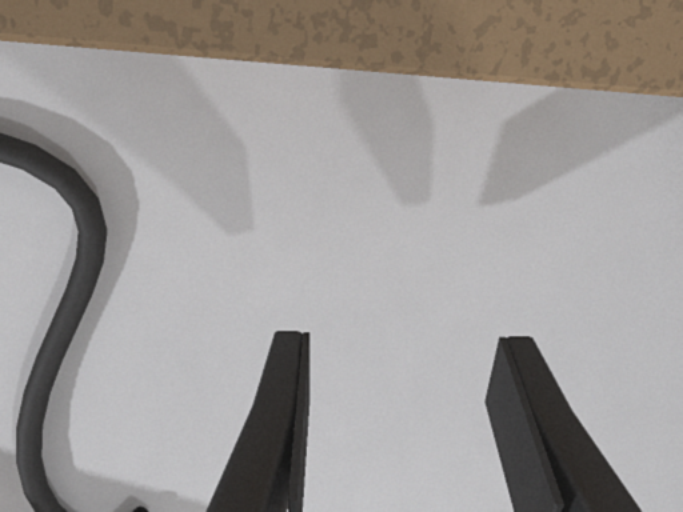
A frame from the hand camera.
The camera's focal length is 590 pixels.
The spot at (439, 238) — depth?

Estimated at 160 mm.

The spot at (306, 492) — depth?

Estimated at 192 mm.

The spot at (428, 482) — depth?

Estimated at 200 mm.

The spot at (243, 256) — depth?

Estimated at 153 mm.

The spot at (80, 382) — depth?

Estimated at 161 mm.

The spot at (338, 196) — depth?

Estimated at 150 mm.

